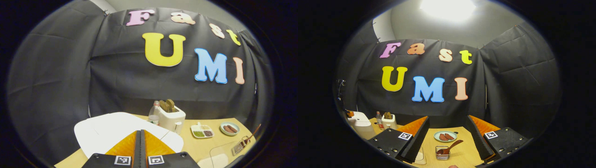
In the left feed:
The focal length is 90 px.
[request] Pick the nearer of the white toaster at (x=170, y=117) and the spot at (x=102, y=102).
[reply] Comparing the white toaster at (x=170, y=117) with the spot at (x=102, y=102), the nearer to the camera is the white toaster at (x=170, y=117).
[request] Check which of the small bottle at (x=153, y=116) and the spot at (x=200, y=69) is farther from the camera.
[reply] Measured from the camera, the farther of the small bottle at (x=153, y=116) and the spot at (x=200, y=69) is the spot at (x=200, y=69).
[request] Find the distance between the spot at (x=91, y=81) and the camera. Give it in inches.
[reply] The spot at (x=91, y=81) lies at roughly 29.5 inches from the camera.
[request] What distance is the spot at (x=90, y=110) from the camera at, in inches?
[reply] Along the camera's viewing axis, the spot at (x=90, y=110) is 29.8 inches out.
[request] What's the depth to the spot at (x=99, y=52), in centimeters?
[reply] The estimated depth of the spot at (x=99, y=52) from the camera is 74.2 centimeters.
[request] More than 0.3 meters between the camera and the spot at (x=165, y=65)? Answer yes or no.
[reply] Yes
